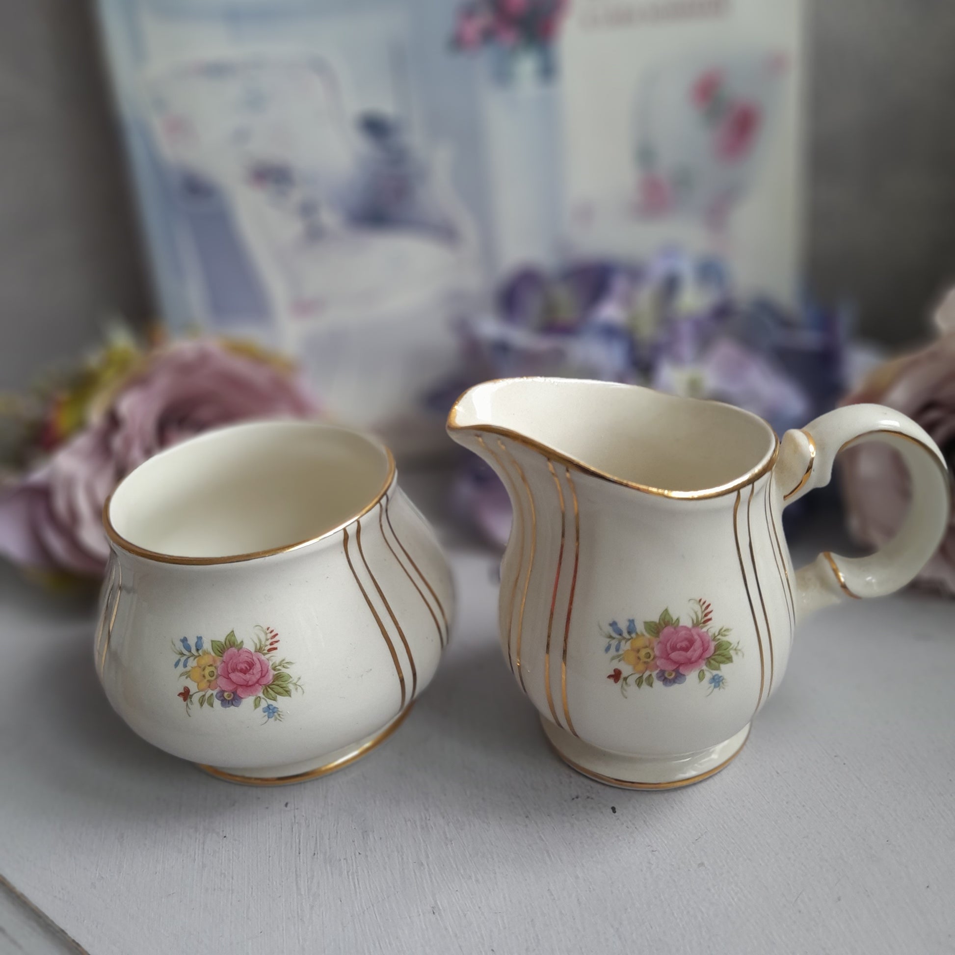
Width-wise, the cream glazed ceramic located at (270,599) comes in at 9.6 centimetres.
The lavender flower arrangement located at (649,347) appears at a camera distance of 49.3 centimetres.
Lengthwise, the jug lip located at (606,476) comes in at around 7.8 centimetres.
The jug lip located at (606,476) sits 32.9 centimetres from the camera.
